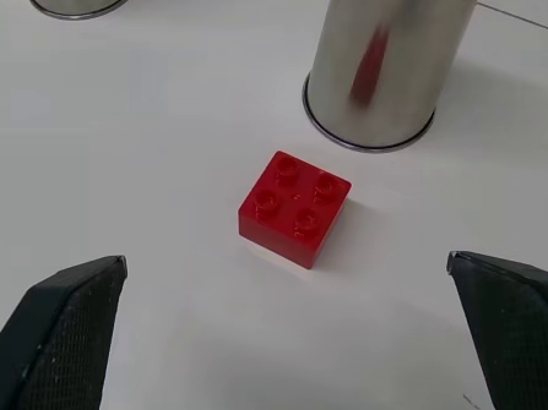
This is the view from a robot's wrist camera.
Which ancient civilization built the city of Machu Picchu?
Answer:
Machu Picchu was built by the Inca civilization.
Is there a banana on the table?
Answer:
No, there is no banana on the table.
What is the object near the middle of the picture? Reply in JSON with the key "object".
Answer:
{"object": "red toy building brick"}
Is the point at (106, 356) at a shallower depth than the small red block seen at (296, 209)?
Answer:
Yep.
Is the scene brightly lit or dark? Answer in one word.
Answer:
Bright
farther from camera: the point at (303, 99) or the point at (506, 406)?
Answer:
The point at (303, 99).
